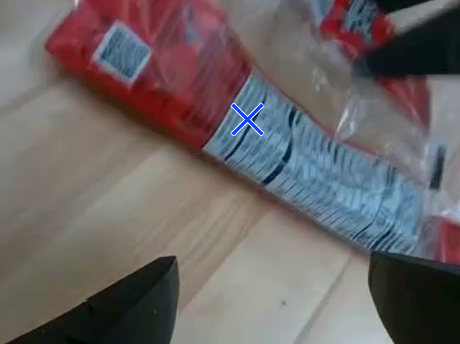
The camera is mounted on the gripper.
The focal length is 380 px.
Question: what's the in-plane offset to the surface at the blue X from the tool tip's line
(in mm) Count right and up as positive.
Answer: (-7, +37)

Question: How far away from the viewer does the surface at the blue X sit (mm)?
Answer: 139

